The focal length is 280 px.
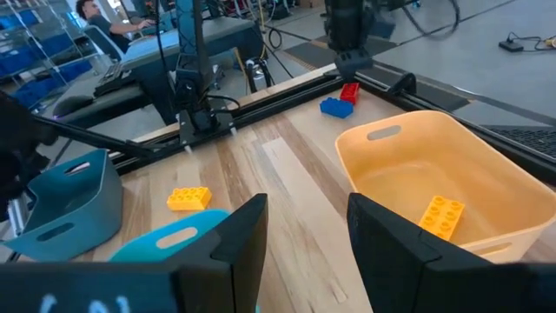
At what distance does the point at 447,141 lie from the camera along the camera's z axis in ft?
1.138

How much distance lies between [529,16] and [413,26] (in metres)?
1.225

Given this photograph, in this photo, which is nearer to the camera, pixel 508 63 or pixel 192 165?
pixel 192 165

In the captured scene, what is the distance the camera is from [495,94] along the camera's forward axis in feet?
6.771

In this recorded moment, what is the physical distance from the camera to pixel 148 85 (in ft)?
3.070

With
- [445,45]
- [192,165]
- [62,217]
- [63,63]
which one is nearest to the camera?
[62,217]

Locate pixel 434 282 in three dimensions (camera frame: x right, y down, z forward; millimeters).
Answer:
(30, 24, 54)

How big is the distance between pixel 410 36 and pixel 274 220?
154.24 inches

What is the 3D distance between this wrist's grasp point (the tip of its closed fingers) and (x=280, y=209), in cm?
29.8

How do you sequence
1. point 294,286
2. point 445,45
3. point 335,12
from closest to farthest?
1. point 294,286
2. point 335,12
3. point 445,45

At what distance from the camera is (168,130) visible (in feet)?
2.376

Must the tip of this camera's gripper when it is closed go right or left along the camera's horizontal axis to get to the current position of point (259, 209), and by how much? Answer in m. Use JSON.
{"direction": "left", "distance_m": 0.018}

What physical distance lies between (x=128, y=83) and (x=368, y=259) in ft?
3.623

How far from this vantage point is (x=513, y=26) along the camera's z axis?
9.695 feet

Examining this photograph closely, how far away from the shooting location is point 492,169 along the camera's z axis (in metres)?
0.282

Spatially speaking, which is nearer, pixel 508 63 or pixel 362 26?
pixel 362 26

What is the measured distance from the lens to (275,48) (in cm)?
435.3

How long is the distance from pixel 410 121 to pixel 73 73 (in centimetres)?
632.8

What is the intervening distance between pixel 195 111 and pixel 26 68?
235.87 inches

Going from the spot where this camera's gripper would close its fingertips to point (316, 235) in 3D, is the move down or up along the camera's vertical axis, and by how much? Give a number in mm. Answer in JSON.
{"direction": "down", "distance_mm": 76}

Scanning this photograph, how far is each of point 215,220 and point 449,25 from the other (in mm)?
4207

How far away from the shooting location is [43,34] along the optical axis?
14.937 ft

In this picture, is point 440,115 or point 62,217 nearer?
point 440,115

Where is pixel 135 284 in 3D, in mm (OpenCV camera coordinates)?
(-19, 16, 35)

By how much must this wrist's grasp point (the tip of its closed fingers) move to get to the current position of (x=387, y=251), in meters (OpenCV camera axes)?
(0.017, 0.005, -0.037)

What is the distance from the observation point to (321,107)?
23.53 inches

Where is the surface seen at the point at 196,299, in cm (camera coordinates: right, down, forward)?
(-1.3, 2.1, 4.1)
